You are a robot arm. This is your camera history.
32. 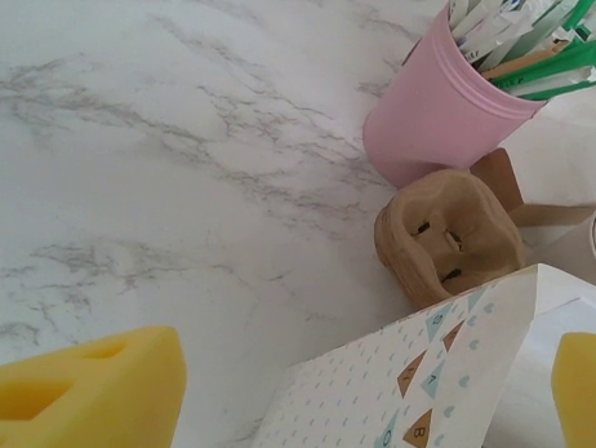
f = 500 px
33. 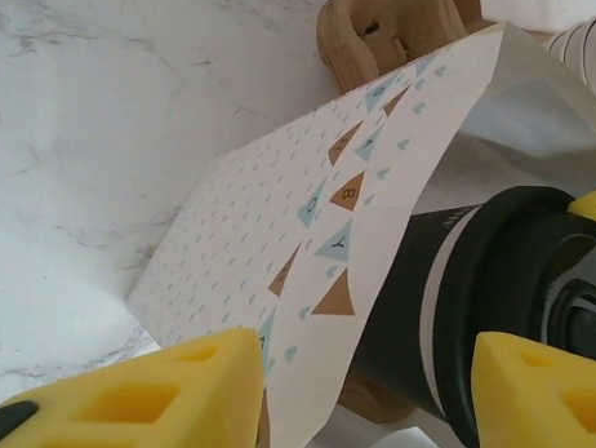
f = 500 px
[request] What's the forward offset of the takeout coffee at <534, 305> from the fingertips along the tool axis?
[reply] 3.1 centimeters
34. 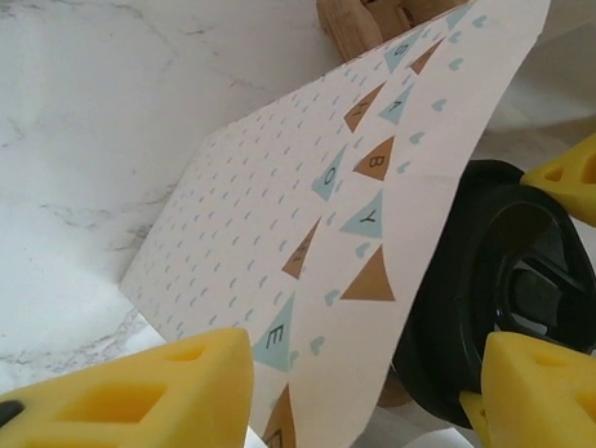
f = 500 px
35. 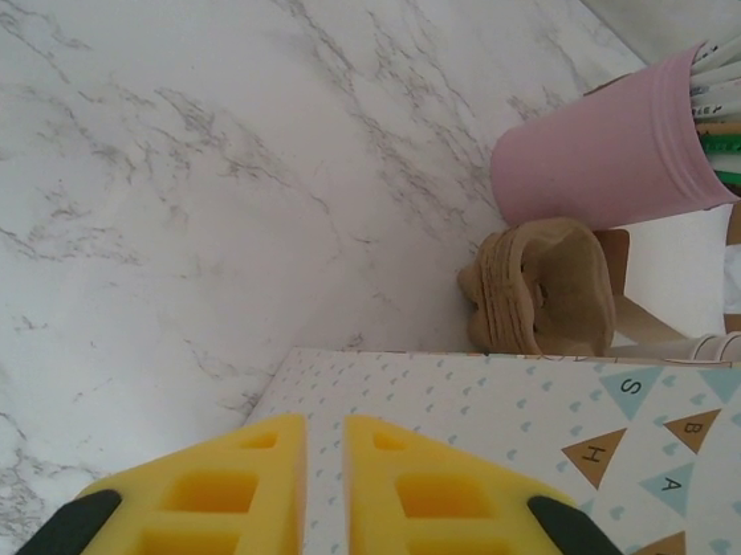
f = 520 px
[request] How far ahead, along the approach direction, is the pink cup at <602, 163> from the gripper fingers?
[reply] 28.7 centimeters
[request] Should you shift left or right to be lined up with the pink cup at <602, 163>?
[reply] right
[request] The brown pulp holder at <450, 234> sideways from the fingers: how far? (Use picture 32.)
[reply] right by 6.7 centimeters
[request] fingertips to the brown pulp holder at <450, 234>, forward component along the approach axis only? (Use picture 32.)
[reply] 29.4 centimeters
